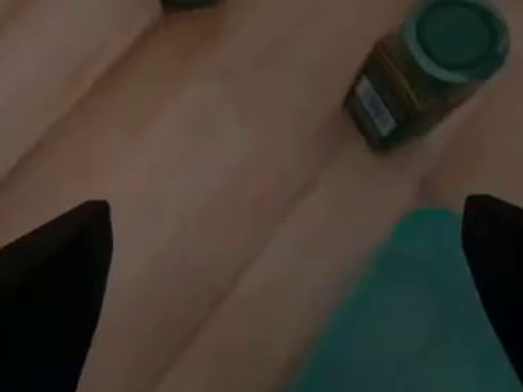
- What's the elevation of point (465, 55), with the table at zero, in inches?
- 4.2 in.
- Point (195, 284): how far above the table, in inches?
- 0.0 in.
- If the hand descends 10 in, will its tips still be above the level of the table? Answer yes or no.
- No.
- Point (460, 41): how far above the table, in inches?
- 4.2 in.
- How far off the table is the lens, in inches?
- 12.8 in.
